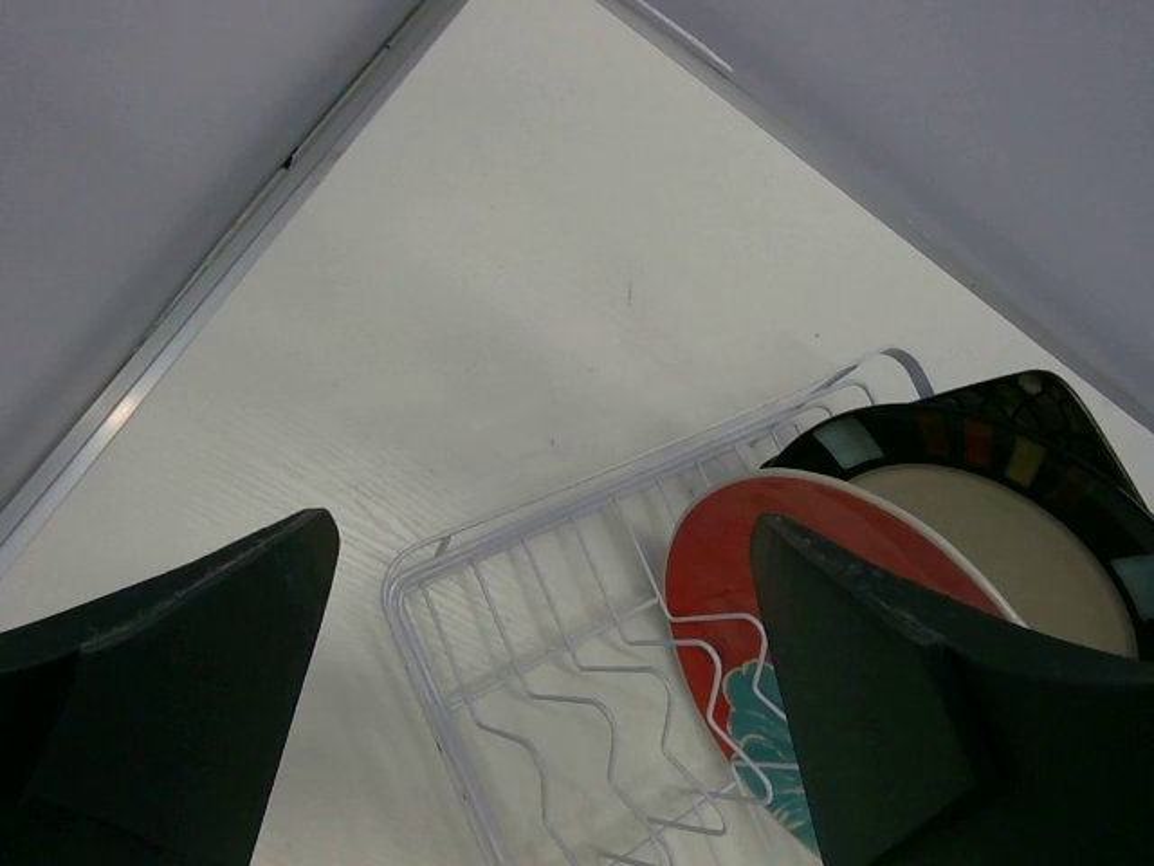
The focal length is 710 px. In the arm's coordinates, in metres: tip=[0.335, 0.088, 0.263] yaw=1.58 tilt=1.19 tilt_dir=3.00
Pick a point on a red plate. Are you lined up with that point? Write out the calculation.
Red plate: at (714, 556)
Spot straight below the gripper: (396, 595)
Offset right in the picture ≈ 0.145 m
Offset up in the picture ≈ 0.019 m
Picture right, in the arm's axes = (cos(yaw), sin(yaw)) = (cos(1.58), sin(1.58)) = (-0.009, 1.000)
Picture up, in the arm's axes = (-sin(yaw), cos(yaw)) = (-1.000, -0.009)
Move = offset right × picture right + offset up × picture up = 0.145 × (-0.009, 1.000) + 0.019 × (-1.000, -0.009) = (-0.020, 0.145) m
Goal = tip + move = (0.335, 0.088) + (-0.020, 0.145) = (0.315, 0.233) m
Distance to move = √((-0.020)² + 0.145²) = 0.146 m
Lined up (within 0.02 m)? 0.146 ≥ 0.02, so no
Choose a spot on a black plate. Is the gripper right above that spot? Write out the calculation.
Black plate: at (1037, 406)
Spot straight below the gripper: (396, 595)
Offset right in the picture ≈ 0.223 m
Offset up in the picture ≈ 0.067 m
Picture right, in the arm's axes = (cos(yaw), sin(yaw)) = (cos(1.58), sin(1.58)) = (-0.009, 1.000)
Picture up, in the arm's axes = (-sin(yaw), cos(yaw)) = (-1.000, -0.009)
Move = offset right × picture right + offset up × picture up = 0.223 × (-0.009, 1.000) + 0.067 × (-1.000, -0.009) = (-0.069, 0.222) m
Goal = tip + move = (0.335, 0.088) + (-0.069, 0.222) = (0.266, 0.310) m
Distance to move = √((-0.069)² + 0.222²) = 0.232 m
Lined up (within 0.02 m)? 0.232 ≥ 0.02, so no
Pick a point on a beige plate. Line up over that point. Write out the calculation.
Beige plate: at (1010, 543)
Spot straight below the gripper: (396, 595)
Offset right in the picture ≈ 0.245 m
Offset up in the picture ≈ 0.019 m
Picture right, in the arm's axes = (cos(yaw), sin(yaw)) = (cos(1.58), sin(1.58)) = (-0.009, 1.000)
Picture up, in the arm's axes = (-sin(yaw), cos(yaw)) = (-1.000, -0.009)
Move = offset right × picture right + offset up × picture up = 0.245 × (-0.009, 1.000) + 0.019 × (-1.000, -0.009) = (-0.021, 0.245) m
Goal = tip + move = (0.335, 0.088) + (-0.021, 0.245) = (0.314, 0.333) m
Distance to move = √((-0.021)² + 0.245²) = 0.246 m
Lined up to begin with (within 0.02 m)? 0.246 ≥ 0.02, so no
